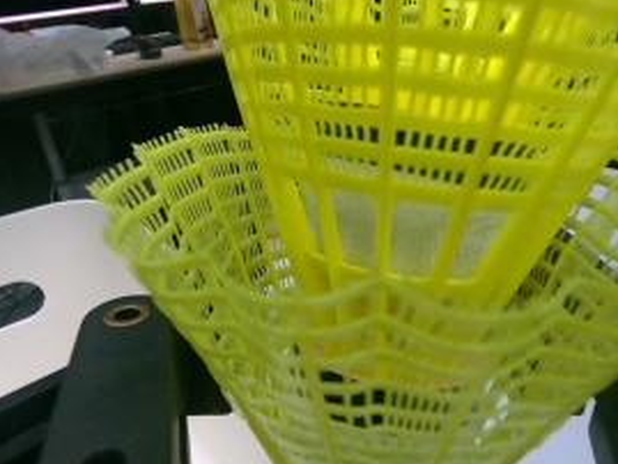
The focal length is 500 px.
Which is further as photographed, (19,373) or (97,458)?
(19,373)

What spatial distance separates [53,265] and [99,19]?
149.8cm

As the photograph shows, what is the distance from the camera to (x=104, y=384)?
6.7 centimetres

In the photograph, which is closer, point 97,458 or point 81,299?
point 97,458

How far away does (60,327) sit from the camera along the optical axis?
0.301 m

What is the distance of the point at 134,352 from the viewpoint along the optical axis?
0.240 ft

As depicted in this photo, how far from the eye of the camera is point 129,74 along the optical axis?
3.670 feet

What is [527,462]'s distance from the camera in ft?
0.885

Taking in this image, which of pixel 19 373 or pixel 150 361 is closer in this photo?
pixel 150 361

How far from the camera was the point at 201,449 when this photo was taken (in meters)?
0.289

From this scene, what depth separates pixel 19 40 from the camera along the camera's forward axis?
1.096 metres

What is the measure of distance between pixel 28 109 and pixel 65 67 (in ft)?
0.608

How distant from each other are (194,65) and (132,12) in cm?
55.4

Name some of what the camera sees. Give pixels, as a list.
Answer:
- yellow shuttlecocks [387, 260]

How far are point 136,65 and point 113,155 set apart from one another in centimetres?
72.1

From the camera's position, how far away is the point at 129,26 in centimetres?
160.5

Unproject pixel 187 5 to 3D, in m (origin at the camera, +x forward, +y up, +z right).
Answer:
(1.343, 0.593, -0.317)

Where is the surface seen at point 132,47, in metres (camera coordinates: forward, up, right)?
(1.451, 0.522, -0.498)
